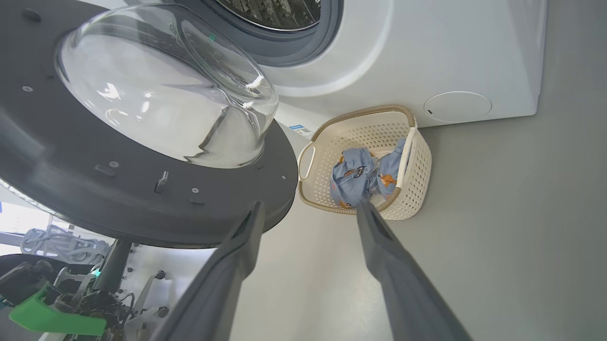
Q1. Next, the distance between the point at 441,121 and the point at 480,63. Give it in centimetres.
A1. 16.7 centimetres

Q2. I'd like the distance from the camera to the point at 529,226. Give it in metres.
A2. 0.337 metres

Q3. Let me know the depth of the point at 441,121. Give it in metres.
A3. 0.449 metres

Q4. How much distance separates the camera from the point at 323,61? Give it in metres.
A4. 0.415 metres

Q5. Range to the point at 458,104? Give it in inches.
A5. 15.2 inches

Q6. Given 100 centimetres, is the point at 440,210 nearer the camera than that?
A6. yes

